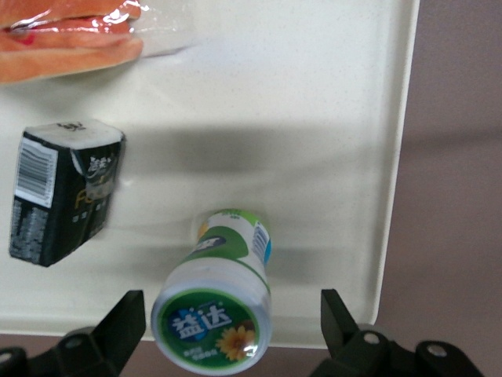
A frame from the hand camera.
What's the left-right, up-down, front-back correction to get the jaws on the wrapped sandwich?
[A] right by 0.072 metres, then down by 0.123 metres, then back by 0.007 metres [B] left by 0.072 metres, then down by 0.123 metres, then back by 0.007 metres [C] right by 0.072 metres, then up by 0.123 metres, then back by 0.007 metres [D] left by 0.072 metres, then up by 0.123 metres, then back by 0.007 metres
[D]

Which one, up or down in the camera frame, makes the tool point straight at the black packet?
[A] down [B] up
[B]

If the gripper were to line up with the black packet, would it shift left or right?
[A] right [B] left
[B]

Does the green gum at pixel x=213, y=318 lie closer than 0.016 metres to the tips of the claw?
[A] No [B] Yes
[A]

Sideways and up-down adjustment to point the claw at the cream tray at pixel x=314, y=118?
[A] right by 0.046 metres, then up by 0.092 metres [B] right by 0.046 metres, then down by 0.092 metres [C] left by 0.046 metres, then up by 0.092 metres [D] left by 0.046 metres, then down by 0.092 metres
[A]

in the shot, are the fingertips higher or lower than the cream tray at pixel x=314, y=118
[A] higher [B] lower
[B]

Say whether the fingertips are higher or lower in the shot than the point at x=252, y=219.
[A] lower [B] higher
[A]

